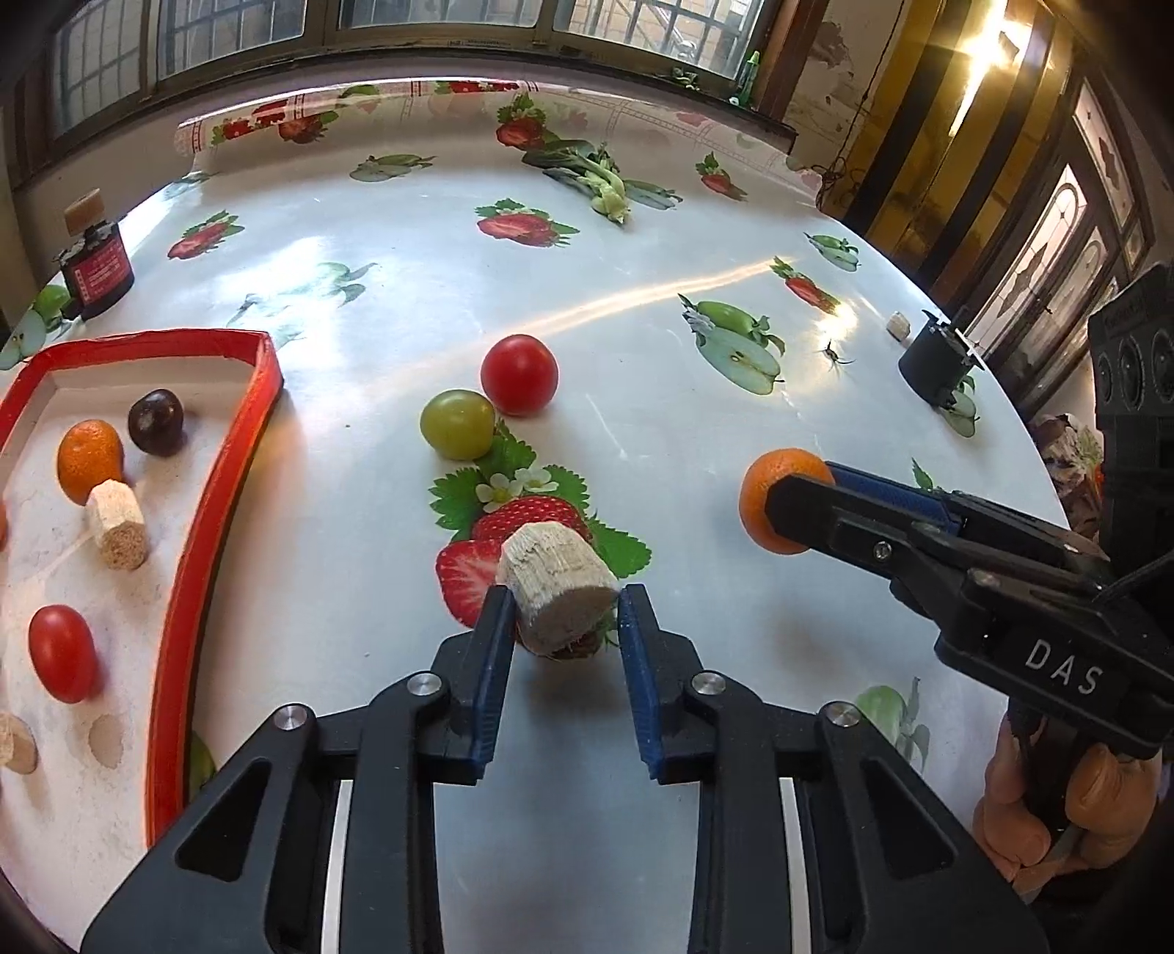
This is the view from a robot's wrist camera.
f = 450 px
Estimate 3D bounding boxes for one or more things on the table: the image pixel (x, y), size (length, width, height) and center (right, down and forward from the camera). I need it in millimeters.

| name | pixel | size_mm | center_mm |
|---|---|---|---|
| green cherry tomato | [458, 424] | [25, 19, 22] | [-47, -17, 162] |

